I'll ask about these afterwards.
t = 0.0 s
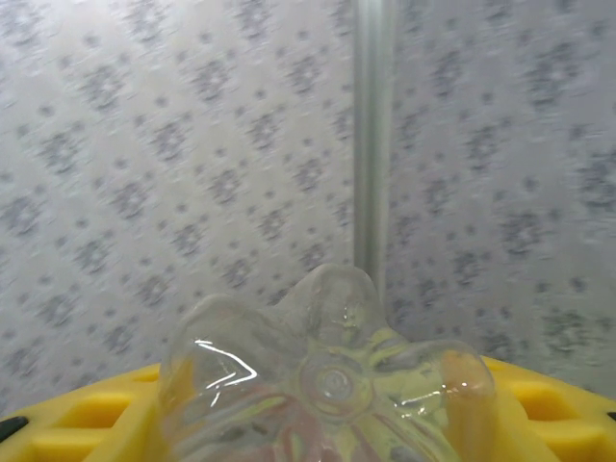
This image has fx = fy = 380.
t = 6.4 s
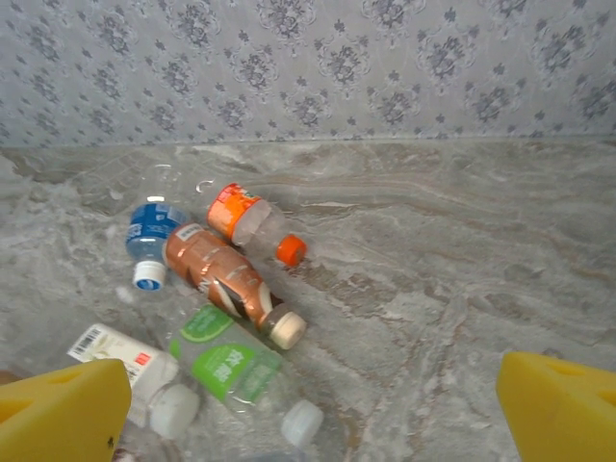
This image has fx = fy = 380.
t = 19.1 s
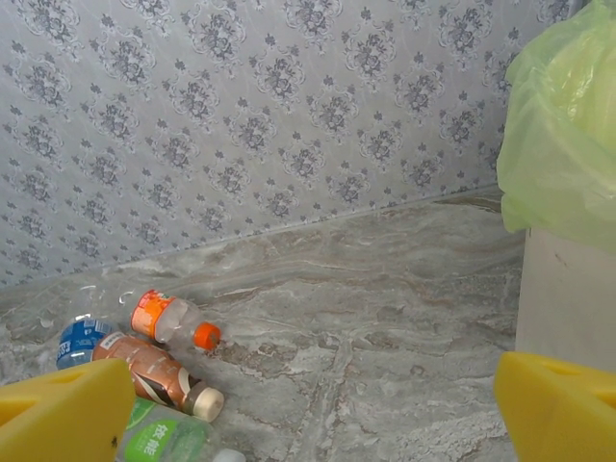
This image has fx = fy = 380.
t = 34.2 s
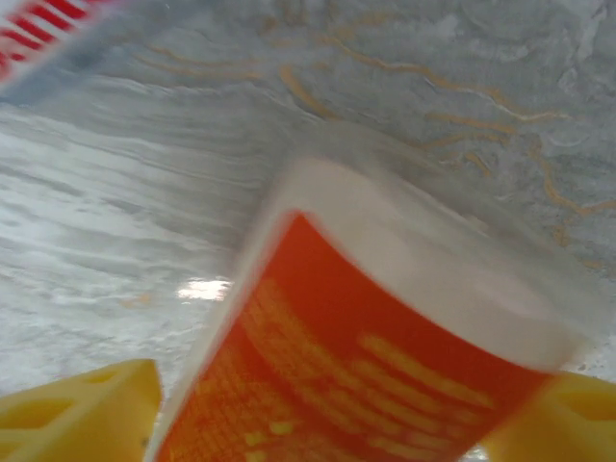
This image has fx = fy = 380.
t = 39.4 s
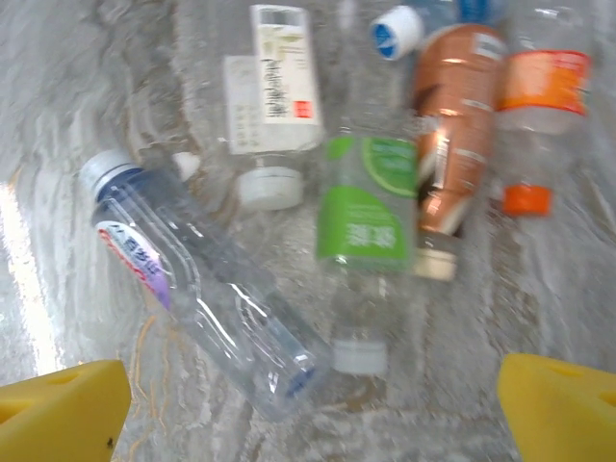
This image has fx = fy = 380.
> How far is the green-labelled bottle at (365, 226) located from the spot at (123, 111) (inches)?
Roughly 7.5 inches
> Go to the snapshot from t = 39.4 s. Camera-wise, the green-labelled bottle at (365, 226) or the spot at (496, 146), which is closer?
The green-labelled bottle at (365, 226)
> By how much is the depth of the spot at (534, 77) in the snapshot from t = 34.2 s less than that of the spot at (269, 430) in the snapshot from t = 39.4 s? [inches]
5.8 inches
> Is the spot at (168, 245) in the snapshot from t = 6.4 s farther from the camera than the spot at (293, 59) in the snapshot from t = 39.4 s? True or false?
True
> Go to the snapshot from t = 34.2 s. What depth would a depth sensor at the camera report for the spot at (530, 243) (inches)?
Roughly 4.0 inches
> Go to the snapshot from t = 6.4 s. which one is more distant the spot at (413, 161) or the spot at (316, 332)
The spot at (413, 161)
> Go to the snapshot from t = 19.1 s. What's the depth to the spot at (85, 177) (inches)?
Roughly 22.0 inches
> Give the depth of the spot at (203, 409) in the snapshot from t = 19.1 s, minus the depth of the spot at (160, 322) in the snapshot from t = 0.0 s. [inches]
-5.5 inches
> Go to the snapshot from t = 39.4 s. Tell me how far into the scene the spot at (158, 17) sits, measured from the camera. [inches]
Roughly 11.0 inches
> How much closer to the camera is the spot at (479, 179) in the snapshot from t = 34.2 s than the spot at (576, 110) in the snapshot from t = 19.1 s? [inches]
4.2 inches
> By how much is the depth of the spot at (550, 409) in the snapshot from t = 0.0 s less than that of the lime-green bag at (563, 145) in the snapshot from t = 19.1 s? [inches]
2.7 inches
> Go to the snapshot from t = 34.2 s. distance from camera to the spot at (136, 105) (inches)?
Roughly 4.2 inches
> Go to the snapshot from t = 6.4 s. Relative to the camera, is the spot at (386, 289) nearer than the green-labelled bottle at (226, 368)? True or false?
False
